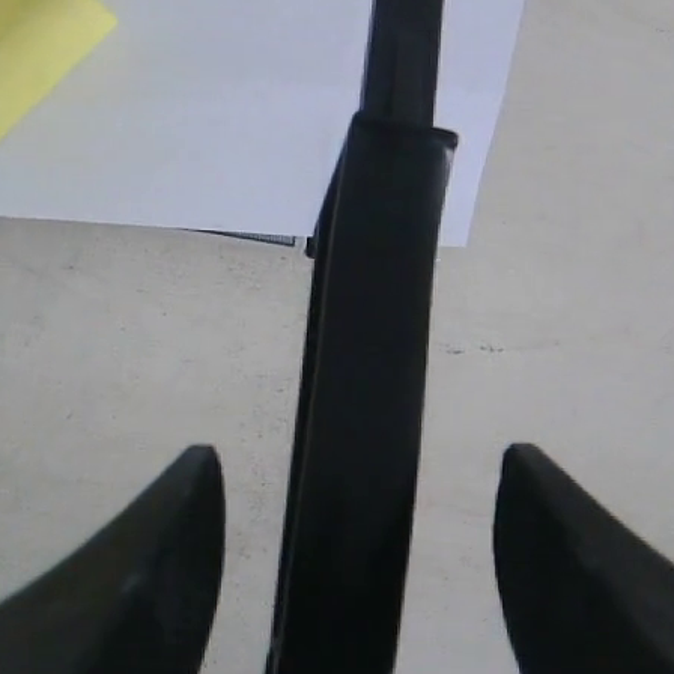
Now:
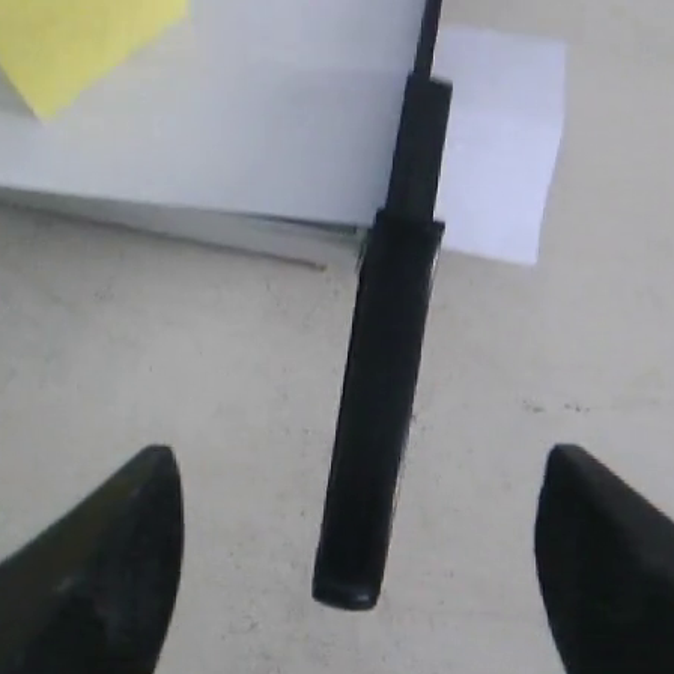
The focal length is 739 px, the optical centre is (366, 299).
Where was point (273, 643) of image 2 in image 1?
[243, 526]
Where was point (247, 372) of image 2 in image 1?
[207, 329]
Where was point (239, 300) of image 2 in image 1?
[195, 267]
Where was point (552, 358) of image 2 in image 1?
[473, 310]
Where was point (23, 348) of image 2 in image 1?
[8, 314]
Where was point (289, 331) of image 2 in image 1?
[242, 293]
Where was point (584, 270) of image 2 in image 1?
[509, 230]
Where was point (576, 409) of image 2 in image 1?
[490, 351]
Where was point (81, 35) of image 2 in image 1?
[10, 81]
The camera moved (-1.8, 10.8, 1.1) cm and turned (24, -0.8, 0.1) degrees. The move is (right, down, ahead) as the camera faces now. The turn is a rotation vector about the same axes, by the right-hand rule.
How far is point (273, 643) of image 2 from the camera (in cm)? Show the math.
In image 1: (243, 526)
Lens distortion: small
Without the rotation = (243, 526) rotated by (-24, 0.8, -0.1) degrees = (223, 942)
Parallax in y = 942 - 643 = 299 px
Pixels from centre = 942 - 299 = 643 px
Depth = (focal length * move down - pixels from centre * move ahead) / parallax = (739 * 10.8 - 643 * 1.1) / 299 = (7981.2 - 707.3) / 299 = 7273.9 / 299 = 24.3 cm
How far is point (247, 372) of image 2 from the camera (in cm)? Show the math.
In image 1: (207, 329)
Lens distortion: small
Without the rotation = (207, 329) rotated by (-24, 0.8, -0.1) degrees = (201, 664)
Parallax in y = 664 - 372 = 292 px
Pixels from centre = 664 - 299 = 365 px
Depth = (focal length * move down - pixels from centre * move ahead) / parallax = (739 * 10.8 - 365 * 1.1) / 292 = (7981.2 - 401.5) / 292 = 7579.7 / 292 = 26.0 cm
